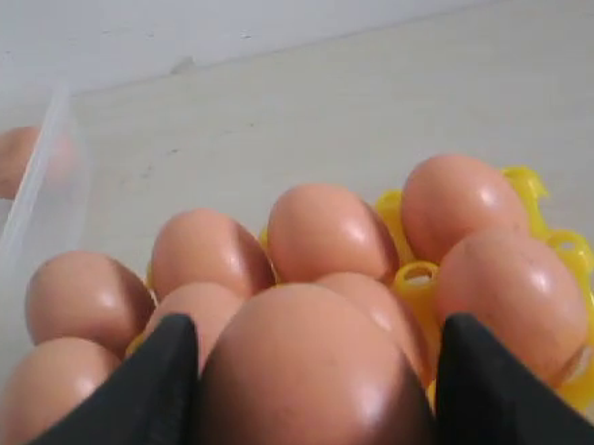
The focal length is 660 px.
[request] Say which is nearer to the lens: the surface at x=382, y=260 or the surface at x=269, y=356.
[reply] surface at x=269, y=356
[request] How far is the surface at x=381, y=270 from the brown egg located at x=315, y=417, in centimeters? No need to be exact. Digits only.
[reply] 14
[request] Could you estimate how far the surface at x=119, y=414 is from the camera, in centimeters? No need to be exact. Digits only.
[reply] 9
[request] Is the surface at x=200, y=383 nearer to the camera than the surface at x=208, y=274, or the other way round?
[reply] surface at x=200, y=383
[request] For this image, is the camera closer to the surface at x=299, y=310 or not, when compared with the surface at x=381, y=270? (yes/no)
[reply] Yes
